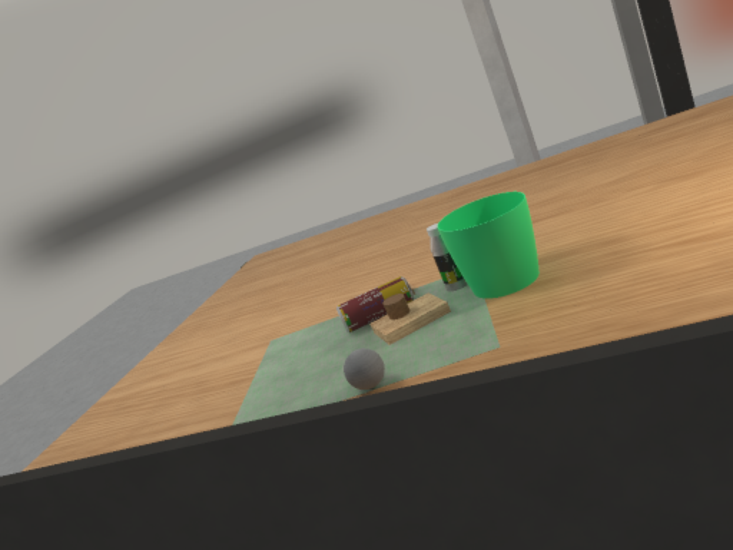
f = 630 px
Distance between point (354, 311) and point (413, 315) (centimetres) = 11.8 centimetres
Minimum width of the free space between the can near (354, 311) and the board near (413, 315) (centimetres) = 1.7 centimetres
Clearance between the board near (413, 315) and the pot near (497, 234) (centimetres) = 4.8 centimetres
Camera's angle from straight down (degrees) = 73°
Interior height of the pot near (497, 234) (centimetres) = 12.2 centimetres
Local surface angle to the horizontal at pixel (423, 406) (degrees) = 90°
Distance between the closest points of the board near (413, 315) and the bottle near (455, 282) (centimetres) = 3.8 centimetres
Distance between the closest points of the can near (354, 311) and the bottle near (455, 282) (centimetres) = 5.9 centimetres
